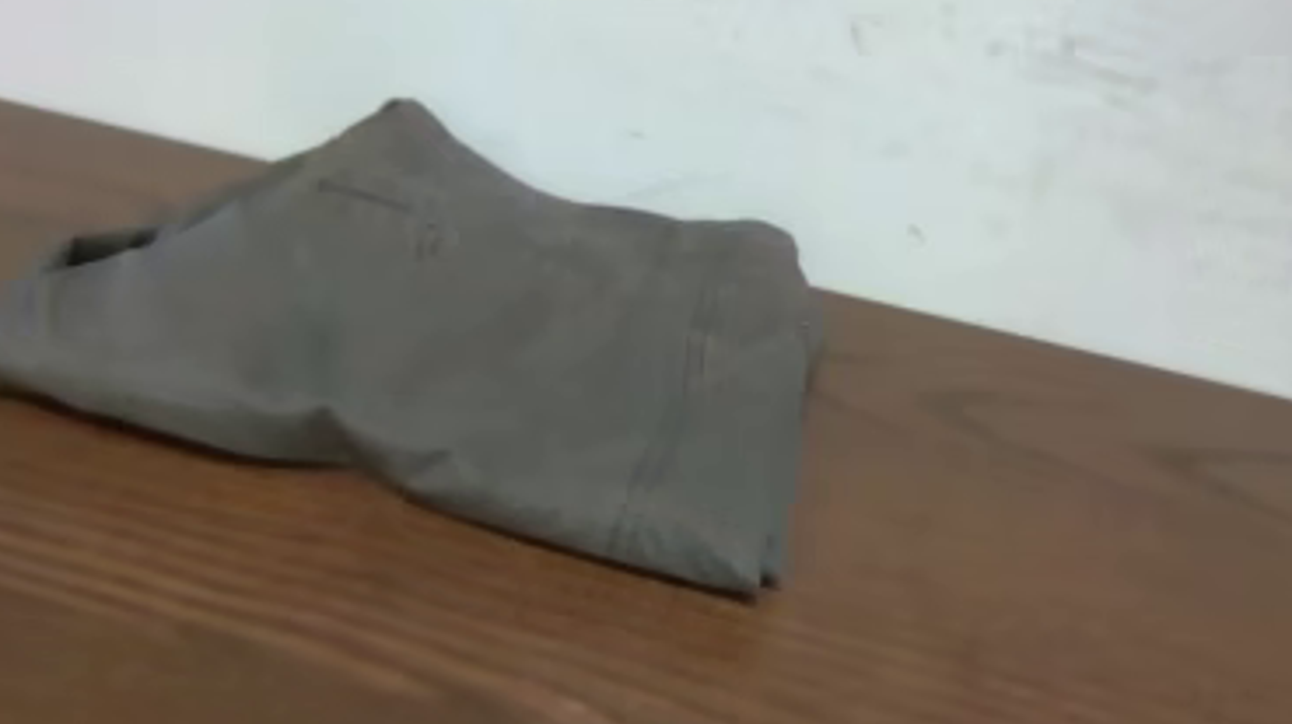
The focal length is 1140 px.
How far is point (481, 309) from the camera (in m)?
0.448
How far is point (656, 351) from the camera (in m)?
0.447
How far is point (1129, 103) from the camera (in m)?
0.541
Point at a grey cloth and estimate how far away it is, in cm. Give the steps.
Position in the image: (439, 327)
Endpoints: (143, 228), (800, 413)
Span in the image = √((800 − 143)² + (413 − 228)²) = 683 px
True span ≈ 25.5 cm
Distance from the camera = focal length × true span ÷ span in the image = 1140 × 25.5 ÷ 683 = 42.6 cm
